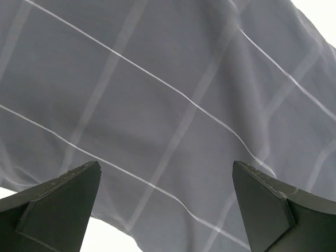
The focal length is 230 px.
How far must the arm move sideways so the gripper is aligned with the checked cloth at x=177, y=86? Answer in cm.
Roughly 1.1 centimeters right for the checked cloth at x=177, y=86.
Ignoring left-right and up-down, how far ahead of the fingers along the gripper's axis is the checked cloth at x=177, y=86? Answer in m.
Roughly 0.100 meters.
